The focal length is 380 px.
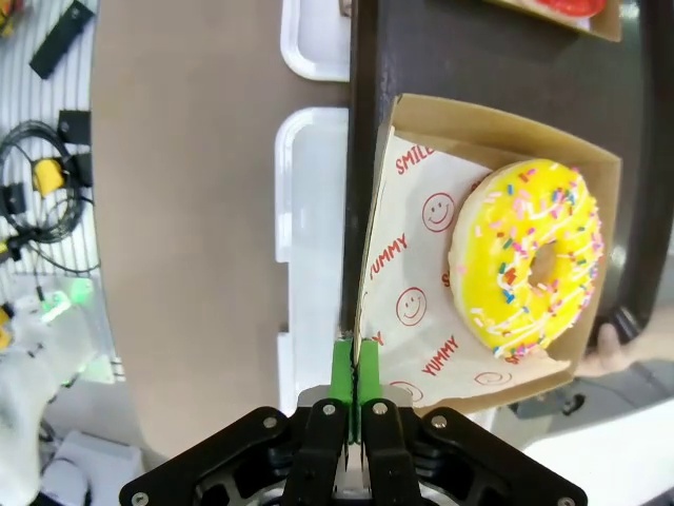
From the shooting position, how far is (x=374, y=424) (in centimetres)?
9.6

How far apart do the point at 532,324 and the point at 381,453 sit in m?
0.105

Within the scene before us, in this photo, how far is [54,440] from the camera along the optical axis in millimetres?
1715

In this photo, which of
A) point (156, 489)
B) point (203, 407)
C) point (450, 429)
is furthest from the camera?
point (203, 407)

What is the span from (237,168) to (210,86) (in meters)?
0.105

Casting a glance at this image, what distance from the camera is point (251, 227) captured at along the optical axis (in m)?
0.460

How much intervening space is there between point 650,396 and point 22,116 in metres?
1.483

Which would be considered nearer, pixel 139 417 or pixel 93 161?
pixel 93 161

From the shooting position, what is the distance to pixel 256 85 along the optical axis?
40.6 cm

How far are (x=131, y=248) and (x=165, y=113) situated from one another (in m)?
0.181

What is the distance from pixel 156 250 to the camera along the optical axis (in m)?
0.460

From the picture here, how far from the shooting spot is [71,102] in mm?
508

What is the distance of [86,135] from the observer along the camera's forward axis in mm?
519

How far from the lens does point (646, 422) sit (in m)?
0.693

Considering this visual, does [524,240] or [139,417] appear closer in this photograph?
[524,240]

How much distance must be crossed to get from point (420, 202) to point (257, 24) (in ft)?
1.202

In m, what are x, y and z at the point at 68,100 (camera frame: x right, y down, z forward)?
(-0.467, -0.279, 0.507)

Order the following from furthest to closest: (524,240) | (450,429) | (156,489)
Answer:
(524,240)
(450,429)
(156,489)

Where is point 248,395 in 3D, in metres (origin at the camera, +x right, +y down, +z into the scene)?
(-0.134, 0.201, 0.539)

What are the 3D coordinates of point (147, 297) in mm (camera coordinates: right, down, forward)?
(-260, 50, 480)

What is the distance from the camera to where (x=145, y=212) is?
444 millimetres

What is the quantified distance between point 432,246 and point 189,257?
15.30 inches

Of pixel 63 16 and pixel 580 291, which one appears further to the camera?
pixel 63 16
